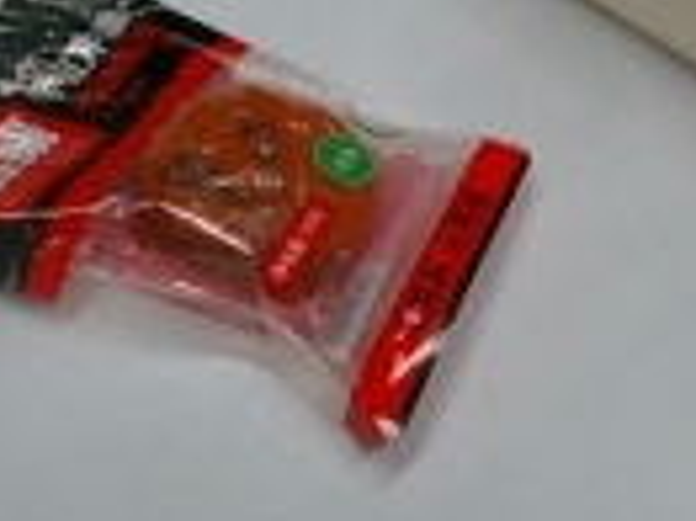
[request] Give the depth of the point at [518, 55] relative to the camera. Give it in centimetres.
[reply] Approximately 36.9 centimetres.
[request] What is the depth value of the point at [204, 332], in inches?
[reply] Roughly 11.1 inches.
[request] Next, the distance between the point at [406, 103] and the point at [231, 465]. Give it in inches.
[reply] I get 5.3 inches.
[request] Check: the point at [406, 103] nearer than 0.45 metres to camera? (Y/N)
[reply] Y
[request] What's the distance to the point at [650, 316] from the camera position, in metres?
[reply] It's roughly 0.305 metres from the lens.
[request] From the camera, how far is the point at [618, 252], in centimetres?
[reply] Roughly 31.9 centimetres.
